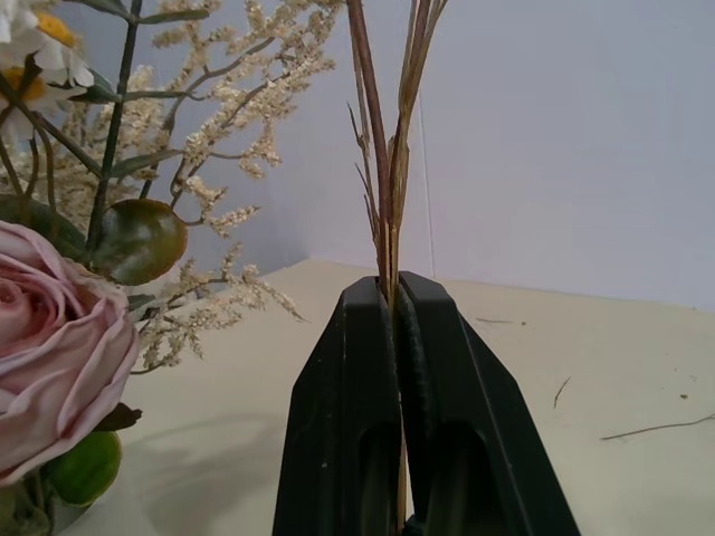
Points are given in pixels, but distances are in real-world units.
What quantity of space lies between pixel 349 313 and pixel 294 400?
0.057 feet

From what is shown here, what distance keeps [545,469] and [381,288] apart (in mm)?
44

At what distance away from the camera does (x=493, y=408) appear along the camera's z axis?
62mm

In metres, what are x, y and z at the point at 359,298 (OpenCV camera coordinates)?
(0.001, 0.006, 0.081)

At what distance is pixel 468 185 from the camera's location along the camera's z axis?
2.170ft

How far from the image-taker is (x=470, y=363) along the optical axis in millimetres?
66

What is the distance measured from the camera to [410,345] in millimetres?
72

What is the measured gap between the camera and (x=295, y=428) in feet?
0.202

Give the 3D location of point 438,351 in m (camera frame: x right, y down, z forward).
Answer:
(0.013, 0.013, 0.068)

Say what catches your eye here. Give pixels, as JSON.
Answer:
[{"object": "stems", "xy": [385, 168]}]

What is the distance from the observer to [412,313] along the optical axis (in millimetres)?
75

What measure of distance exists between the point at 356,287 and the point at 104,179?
0.510 ft

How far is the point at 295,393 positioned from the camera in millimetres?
67

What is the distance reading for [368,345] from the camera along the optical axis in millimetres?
69
